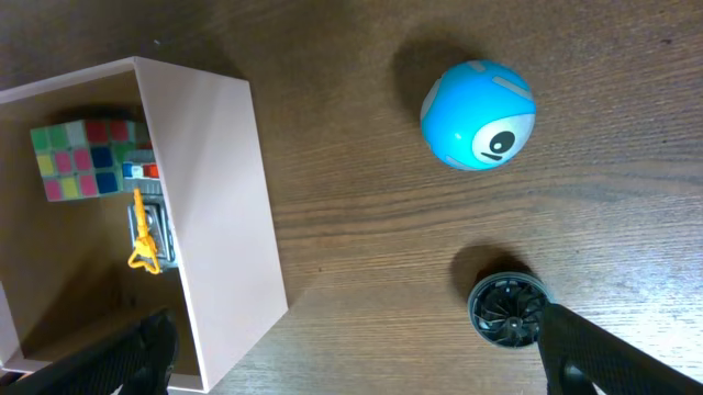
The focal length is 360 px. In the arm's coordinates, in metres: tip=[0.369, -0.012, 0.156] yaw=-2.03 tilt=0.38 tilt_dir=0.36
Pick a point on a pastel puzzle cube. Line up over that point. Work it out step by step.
Pastel puzzle cube: pixel (84, 147)
Spot straight below the gripper: (416, 208)
Error right in the image ~ -0.230 m
Error up in the image ~ 0.041 m
Image right, in the arm's axes = (cos(yaw), sin(yaw)) = (cos(-2.03), sin(-2.03)) = (-0.443, -0.896)
Image up, in the arm's axes = (-sin(yaw), cos(yaw)) = (0.896, -0.443)
Move = error right * image right + error up * image up = -0.230 * (-0.443, -0.896) + 0.041 * (0.896, -0.443) = (0.139, 0.188) m
Target = tip + move = (0.369, -0.012) + (0.139, 0.188) = (0.508, 0.176) m
Length of the move = sqrt(0.139**2 + 0.188**2) = 0.234 m
Lined up already (within 0.02 m)? 0.234 >= 0.02, so no
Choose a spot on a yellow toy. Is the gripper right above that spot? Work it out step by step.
Yellow toy: pixel (145, 246)
Spot straight below the gripper: (416, 208)
Error right in the image ~ -0.161 m
Error up in the image ~ -0.020 m
Image right, in the arm's axes = (cos(yaw), sin(yaw)) = (cos(-2.03), sin(-2.03)) = (-0.443, -0.896)
Image up, in the arm's axes = (-sin(yaw), cos(yaw)) = (0.896, -0.443)
Move = error right * image right + error up * image up = -0.161 * (-0.443, -0.896) + (-0.020) * (0.896, -0.443) = (0.053, 0.153) m
Target = tip + move = (0.369, -0.012) + (0.053, 0.153) = (0.422, 0.141) m
Length of the move = sqrt(0.053**2 + 0.153**2) = 0.162 m
Lined up (within 0.02 m)? 0.162 >= 0.02, so no
